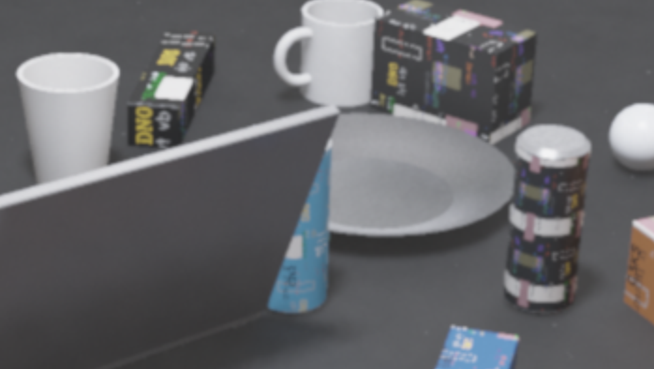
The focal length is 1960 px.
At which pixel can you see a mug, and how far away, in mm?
(332,51), 1771 mm

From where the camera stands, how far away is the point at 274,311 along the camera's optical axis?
1.437 meters

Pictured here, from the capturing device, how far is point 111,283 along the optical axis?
1279mm

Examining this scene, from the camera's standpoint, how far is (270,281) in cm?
140.2

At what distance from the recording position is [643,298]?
144.8cm

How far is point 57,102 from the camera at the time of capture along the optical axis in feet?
5.119

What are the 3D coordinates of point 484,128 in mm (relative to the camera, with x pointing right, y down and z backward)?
(138, -49, -1721)

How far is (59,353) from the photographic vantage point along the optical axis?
1.302 meters

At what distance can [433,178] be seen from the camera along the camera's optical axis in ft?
5.410

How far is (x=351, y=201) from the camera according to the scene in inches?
63.16
